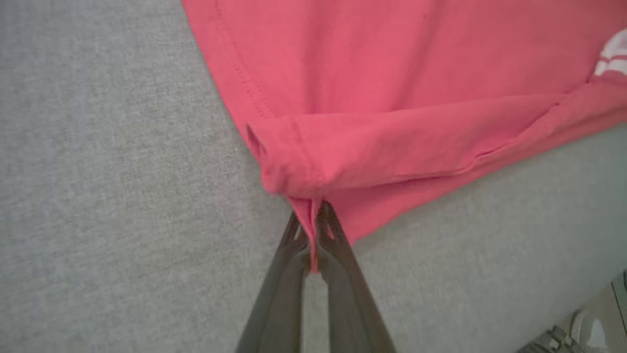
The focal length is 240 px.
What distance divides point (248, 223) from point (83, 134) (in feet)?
0.270

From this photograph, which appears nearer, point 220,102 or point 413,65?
point 220,102

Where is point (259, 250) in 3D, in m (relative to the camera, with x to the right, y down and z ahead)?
(-0.025, 0.030, 0.112)

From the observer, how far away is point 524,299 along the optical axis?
15.7 centimetres

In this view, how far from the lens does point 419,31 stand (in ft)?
0.469

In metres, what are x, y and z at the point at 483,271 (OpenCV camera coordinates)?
(0.105, 0.052, 0.144)

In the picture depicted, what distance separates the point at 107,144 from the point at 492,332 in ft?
0.792

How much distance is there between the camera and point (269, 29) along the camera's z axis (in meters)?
0.123

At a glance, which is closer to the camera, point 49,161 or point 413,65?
point 49,161

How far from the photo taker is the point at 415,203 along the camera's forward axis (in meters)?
0.127

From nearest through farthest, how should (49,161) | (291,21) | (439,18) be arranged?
(49,161), (291,21), (439,18)

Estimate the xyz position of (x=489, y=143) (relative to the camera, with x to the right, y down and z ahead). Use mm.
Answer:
(105, -26, 140)

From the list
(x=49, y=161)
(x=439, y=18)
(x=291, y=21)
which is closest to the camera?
(x=49, y=161)

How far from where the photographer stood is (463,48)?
15.3cm

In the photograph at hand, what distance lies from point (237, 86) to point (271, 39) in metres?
0.032

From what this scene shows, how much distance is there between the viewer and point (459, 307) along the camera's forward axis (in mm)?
140

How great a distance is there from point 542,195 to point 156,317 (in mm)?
238

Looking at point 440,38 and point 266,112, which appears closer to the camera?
point 266,112

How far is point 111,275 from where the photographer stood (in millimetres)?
98

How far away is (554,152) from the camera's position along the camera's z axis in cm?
16.3

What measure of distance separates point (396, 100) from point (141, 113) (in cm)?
12.9

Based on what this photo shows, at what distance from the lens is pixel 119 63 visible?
0.353 feet

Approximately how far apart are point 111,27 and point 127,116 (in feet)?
0.155
